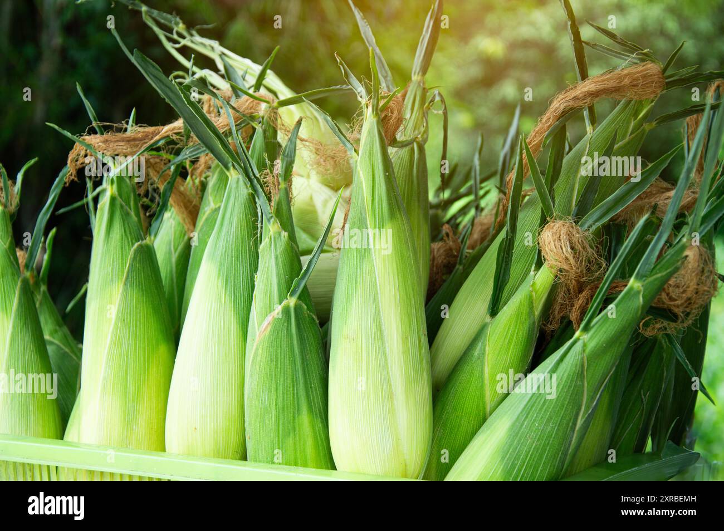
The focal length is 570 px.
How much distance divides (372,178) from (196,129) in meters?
0.17

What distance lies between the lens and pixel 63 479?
0.56 metres

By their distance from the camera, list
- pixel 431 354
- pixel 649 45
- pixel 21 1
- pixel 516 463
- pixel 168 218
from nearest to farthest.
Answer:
pixel 516 463 → pixel 431 354 → pixel 168 218 → pixel 21 1 → pixel 649 45

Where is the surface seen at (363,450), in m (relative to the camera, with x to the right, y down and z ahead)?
(0.00, 0.15, 0.46)

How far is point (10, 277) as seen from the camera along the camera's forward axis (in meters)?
0.65

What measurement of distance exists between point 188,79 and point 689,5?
3.76 m

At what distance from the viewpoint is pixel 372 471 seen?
47cm

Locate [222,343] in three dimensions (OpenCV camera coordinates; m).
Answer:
(-0.13, 0.07, 0.54)

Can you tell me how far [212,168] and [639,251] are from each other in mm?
480

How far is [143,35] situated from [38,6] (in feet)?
1.28

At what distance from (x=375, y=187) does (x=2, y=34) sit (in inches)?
85.0

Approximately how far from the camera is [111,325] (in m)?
0.58

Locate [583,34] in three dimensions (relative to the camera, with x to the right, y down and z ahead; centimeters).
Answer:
(140, -147, 362)

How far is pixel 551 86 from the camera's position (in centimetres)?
394

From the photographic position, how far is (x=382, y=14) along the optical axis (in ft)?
8.93

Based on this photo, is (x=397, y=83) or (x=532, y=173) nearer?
(x=532, y=173)

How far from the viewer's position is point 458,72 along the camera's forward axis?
163 inches

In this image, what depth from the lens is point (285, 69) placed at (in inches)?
96.6

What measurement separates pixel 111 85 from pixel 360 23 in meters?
2.04

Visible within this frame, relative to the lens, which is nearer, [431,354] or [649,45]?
[431,354]

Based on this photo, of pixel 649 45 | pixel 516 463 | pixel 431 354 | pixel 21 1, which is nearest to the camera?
pixel 516 463

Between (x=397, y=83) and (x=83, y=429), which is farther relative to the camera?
(x=397, y=83)

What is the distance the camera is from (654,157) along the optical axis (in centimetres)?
377
